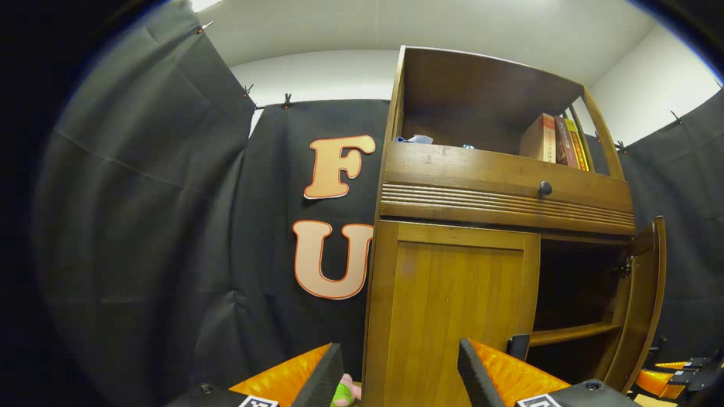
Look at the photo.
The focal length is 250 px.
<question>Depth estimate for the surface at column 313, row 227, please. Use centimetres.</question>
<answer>95.0 cm or so.</answer>
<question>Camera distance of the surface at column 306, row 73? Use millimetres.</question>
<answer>The camera is 1495 mm from the surface at column 306, row 73.</answer>
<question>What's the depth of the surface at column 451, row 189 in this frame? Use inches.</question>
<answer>Roughly 15.5 in.</answer>
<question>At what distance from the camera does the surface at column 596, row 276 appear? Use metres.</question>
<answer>Maybe 0.384 m.</answer>
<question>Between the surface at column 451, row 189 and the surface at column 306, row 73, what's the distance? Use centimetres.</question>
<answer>159.7 cm or so.</answer>
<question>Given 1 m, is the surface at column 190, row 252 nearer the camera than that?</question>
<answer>Yes.</answer>
